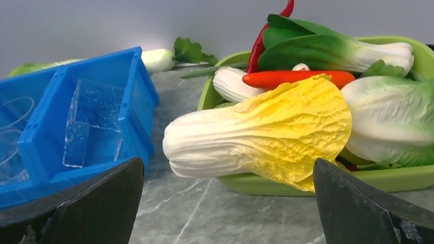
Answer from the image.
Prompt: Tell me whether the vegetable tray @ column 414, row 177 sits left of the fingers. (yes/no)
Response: no

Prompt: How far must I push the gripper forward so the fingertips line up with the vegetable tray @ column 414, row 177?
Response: 3.5 in

